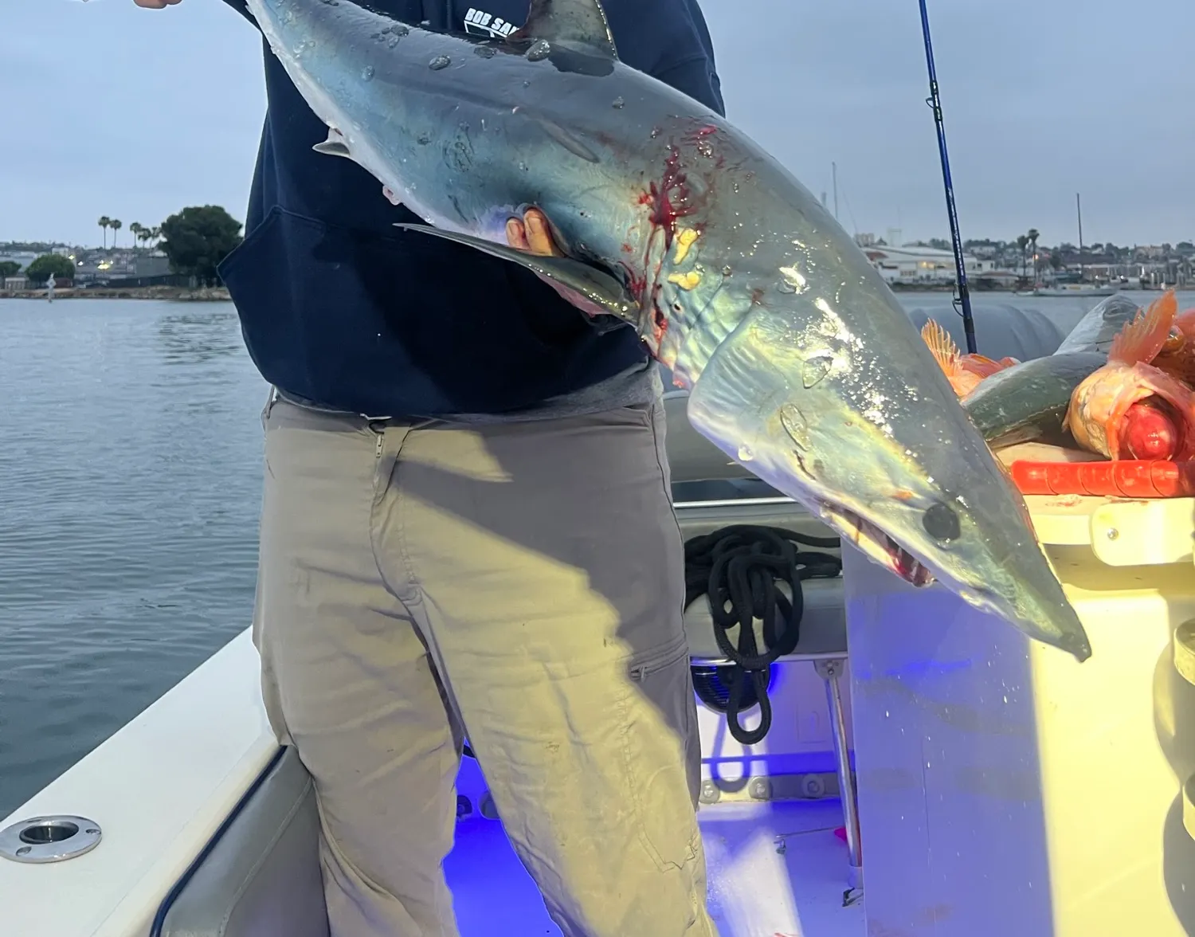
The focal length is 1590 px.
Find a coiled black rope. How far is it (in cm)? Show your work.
Pixel: (754, 600)
Edges: (745, 743), (759, 526)
Size in the image = √((759 − 745)² + (743 − 526)²) = 217 px
Physical size ≈ 29.0 cm
Distance from the camera = focal length × physical size / size in the image = 1590 × 29.0 / 217 = 212.5 cm
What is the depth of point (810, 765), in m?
2.39
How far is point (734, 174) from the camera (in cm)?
108.3
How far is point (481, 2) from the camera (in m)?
1.39
